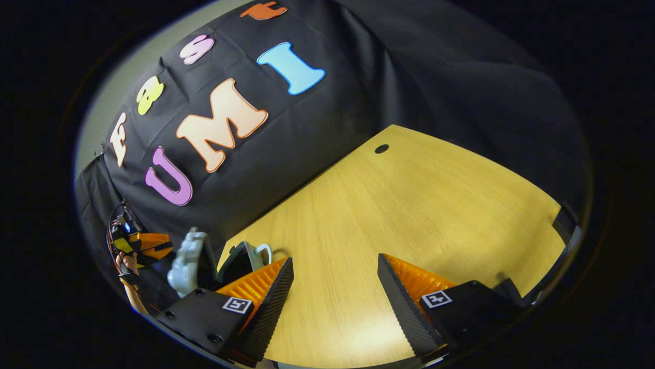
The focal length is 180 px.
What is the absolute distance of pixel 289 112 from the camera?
634mm

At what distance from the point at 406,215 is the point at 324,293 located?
250mm

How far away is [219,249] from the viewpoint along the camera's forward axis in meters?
0.85

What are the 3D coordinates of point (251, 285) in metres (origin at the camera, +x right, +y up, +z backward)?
(-0.055, -0.080, -0.094)

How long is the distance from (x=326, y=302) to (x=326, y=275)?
0.07m

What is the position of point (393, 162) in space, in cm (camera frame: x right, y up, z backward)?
(20.0, 7.6, -49.1)

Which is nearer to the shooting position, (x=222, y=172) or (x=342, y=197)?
(x=342, y=197)

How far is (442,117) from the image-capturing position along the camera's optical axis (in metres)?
0.65

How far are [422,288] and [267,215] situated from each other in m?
0.78

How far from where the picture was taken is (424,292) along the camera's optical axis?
75mm

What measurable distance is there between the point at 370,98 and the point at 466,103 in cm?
44.1

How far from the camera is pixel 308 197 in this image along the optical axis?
0.66 meters

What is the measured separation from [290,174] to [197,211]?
55.3 centimetres

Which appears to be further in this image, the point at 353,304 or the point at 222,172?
the point at 222,172

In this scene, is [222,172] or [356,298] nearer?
[356,298]

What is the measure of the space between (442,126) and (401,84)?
31.8 centimetres

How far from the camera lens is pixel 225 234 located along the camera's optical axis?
81.5 centimetres

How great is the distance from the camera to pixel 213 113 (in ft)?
1.88

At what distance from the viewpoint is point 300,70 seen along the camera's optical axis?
22.53 inches

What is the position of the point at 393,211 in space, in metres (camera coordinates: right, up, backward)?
(0.143, -0.068, -0.354)

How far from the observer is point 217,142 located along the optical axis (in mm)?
615

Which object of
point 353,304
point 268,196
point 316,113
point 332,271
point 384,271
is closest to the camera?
point 384,271

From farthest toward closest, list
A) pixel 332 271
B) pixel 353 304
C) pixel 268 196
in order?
pixel 268 196, pixel 332 271, pixel 353 304
